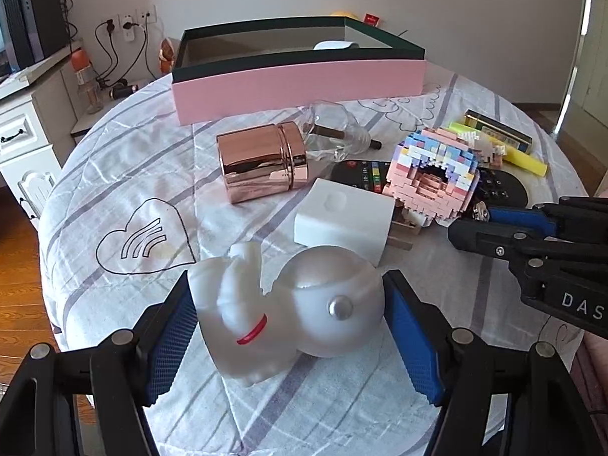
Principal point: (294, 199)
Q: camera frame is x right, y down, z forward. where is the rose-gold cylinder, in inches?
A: -0.6, -0.8, 7.3
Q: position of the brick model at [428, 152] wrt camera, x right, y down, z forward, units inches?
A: 3.0, -0.9, 6.1
